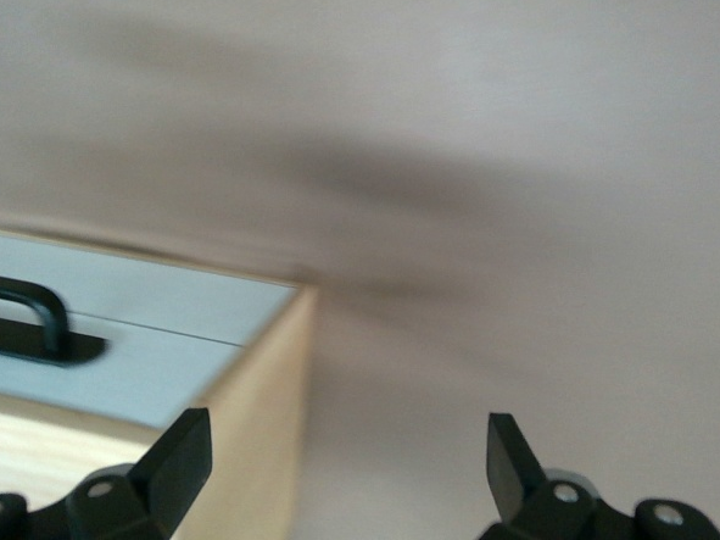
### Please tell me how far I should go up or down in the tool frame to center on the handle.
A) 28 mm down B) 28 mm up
B)

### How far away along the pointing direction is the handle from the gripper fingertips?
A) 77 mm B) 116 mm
A)

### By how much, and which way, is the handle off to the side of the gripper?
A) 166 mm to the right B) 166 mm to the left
B)

